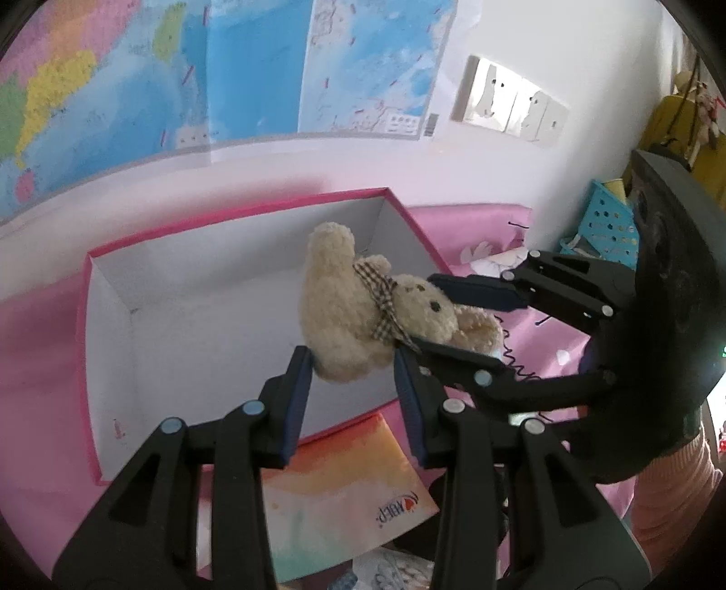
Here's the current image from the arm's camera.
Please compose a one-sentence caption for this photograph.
A black gripper holds a cream-coloured plush toy above an open white box with pink edges.
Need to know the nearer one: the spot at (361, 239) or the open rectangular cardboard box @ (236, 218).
the open rectangular cardboard box @ (236, 218)
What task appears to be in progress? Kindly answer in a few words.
Moving a plush toy into or out of a box.
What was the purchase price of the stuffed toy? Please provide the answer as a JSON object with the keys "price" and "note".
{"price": null, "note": "The purchase price cannot be determined from the photo."}
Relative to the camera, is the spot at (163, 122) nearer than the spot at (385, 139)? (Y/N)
Y
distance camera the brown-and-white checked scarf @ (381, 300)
roughly 13 cm
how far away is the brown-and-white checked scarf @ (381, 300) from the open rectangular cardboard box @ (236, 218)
roughly 15 cm
